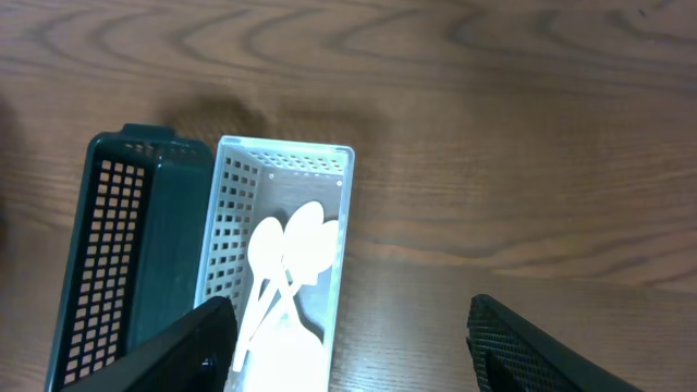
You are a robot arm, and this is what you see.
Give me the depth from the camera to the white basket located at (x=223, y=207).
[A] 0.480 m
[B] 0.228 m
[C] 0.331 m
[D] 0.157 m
C
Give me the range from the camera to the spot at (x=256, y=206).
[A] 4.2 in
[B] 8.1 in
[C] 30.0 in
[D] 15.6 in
D
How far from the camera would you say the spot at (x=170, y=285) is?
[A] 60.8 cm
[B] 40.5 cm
B
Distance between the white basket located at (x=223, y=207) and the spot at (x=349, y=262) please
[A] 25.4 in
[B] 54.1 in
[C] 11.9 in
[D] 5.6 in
D
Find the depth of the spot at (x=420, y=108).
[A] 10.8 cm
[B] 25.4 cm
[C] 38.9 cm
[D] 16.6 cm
C
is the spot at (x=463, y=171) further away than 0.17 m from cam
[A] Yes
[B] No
A
